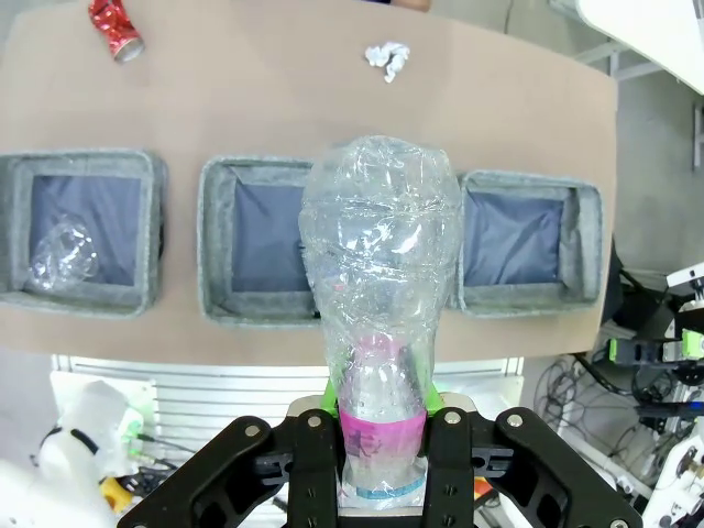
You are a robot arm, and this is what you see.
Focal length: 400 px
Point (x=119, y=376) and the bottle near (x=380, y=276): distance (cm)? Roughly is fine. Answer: 79cm
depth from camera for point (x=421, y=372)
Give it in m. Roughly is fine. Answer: 0.11m
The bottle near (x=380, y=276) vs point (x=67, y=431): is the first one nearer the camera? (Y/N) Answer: Y
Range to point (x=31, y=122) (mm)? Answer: 459mm
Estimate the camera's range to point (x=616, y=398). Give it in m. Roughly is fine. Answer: 1.92m
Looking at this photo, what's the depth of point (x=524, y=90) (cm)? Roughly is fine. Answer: 63cm
